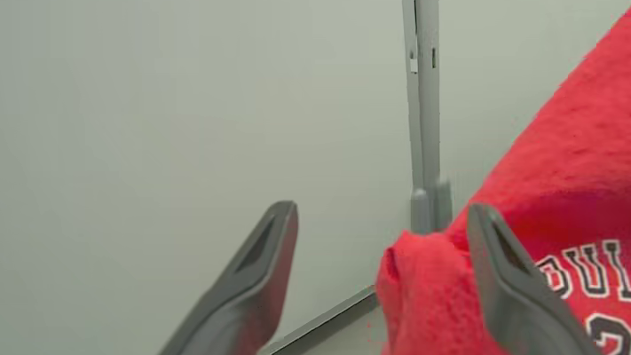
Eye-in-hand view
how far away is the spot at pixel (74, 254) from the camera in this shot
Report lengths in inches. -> 21.4 inches.
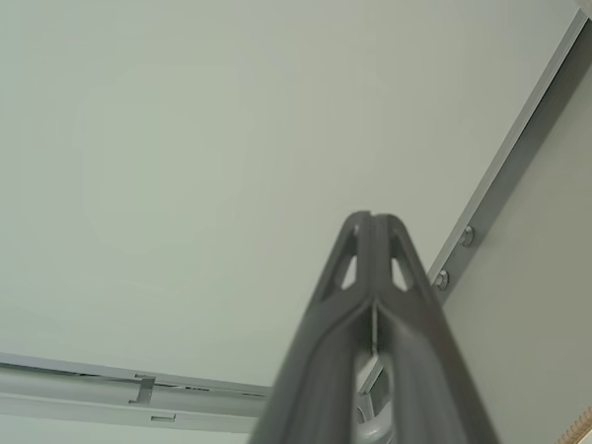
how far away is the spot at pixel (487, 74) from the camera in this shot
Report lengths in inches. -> 25.1 inches.
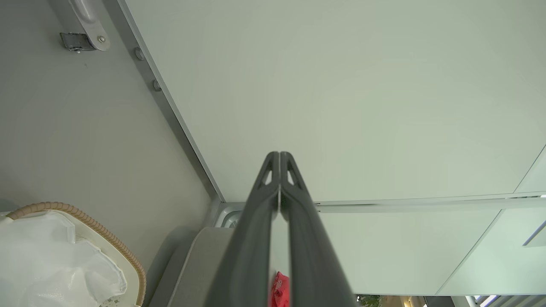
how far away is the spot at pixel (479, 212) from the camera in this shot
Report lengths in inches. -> 31.0 inches.
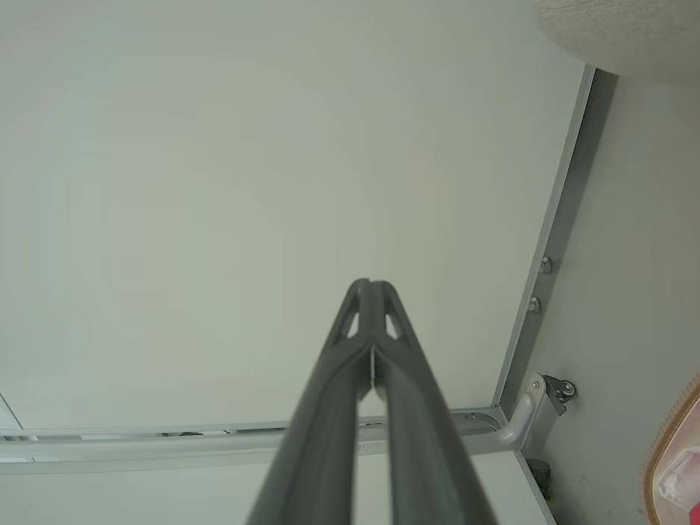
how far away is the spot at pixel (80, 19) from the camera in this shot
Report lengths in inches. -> 19.7 inches.
